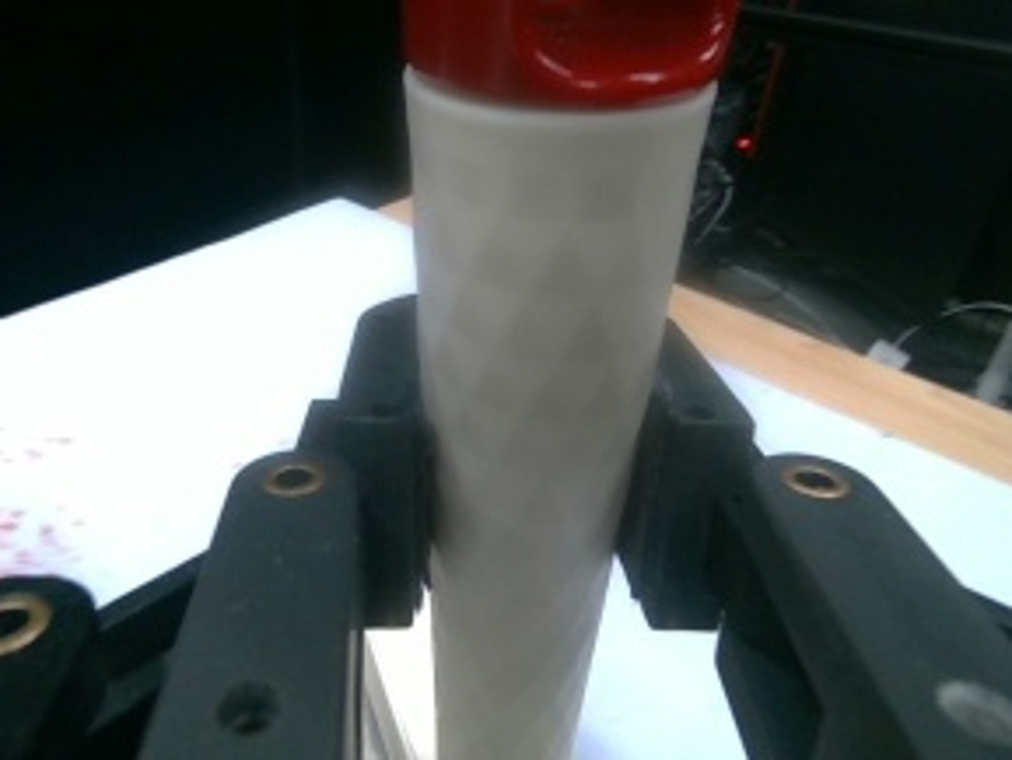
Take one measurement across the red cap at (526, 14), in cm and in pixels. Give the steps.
Physical size ≈ 2.5 cm
Endpoints: (407, 14), (733, 14)
Apparent size = 733 - 407 = 326 px
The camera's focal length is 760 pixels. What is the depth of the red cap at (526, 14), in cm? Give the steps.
Distance from the camera = focal length · physical size / apparent size = 760 · 2.5 / 326 = 5.8 cm
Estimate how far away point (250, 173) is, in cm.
121.2
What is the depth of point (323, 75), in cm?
126.7
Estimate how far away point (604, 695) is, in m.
0.246
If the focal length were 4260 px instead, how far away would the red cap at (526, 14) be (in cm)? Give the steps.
Distance from the camera = focal length · physical size / apparent size = 4260 · 2.5 / 326 = 32.7 cm
